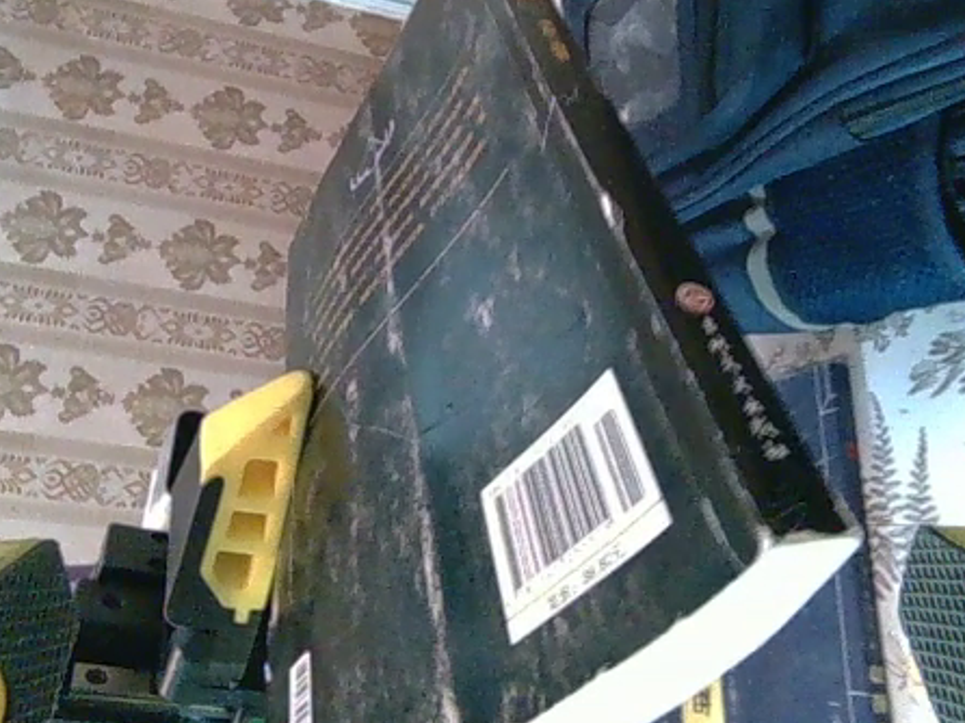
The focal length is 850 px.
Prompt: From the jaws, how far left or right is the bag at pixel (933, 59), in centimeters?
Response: 10.9 centimetres to the right or so.

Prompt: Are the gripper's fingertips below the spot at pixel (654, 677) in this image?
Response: No.

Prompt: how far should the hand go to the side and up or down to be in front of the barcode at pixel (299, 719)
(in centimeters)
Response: Translate 4.0 centimetres to the left and 10.1 centimetres down.

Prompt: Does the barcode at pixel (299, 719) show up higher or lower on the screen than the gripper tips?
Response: The barcode at pixel (299, 719) is lower in the photo.

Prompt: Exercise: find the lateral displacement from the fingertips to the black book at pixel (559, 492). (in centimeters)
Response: Best guess: 1.2 centimetres to the right.

